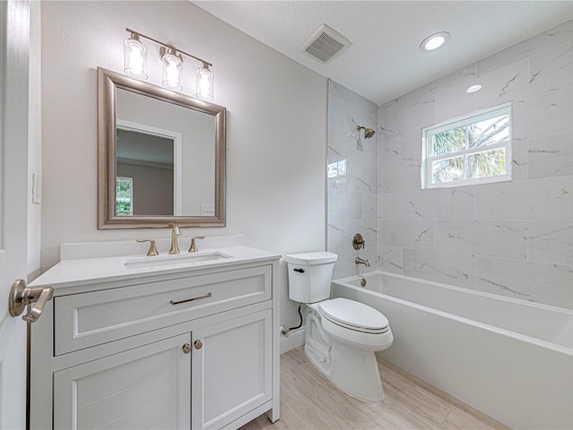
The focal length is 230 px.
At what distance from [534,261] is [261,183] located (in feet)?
6.81

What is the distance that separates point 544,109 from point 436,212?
1.00 m

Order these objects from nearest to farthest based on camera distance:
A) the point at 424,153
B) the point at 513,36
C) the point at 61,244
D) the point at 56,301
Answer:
the point at 56,301 < the point at 61,244 < the point at 513,36 < the point at 424,153

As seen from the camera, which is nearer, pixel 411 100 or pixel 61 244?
pixel 61 244

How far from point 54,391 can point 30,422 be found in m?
0.10

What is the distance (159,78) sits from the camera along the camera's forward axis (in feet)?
4.37

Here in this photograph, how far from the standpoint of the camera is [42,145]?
3.41ft

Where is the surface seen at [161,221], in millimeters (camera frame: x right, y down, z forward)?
(-723, 39, 1333)

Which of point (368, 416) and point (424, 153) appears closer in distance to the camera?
point (368, 416)

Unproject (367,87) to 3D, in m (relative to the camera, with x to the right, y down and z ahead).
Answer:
(0.82, -1.28, 2.32)

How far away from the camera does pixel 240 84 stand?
1.65 m

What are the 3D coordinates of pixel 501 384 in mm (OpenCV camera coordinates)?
(1186, 932, 1265)

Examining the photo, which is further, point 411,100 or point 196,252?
point 411,100

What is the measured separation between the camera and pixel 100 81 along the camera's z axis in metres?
1.16

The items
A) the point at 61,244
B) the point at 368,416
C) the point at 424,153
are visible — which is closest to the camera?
the point at 61,244

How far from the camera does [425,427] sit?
4.01ft

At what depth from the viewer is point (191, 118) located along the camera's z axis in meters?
1.44

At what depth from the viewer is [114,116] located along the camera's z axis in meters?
1.20

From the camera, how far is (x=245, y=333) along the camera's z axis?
1.13 metres

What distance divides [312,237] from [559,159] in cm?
181

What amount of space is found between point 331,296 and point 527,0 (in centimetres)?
244

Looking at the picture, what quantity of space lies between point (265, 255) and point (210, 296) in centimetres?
34

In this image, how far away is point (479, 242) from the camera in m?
1.93
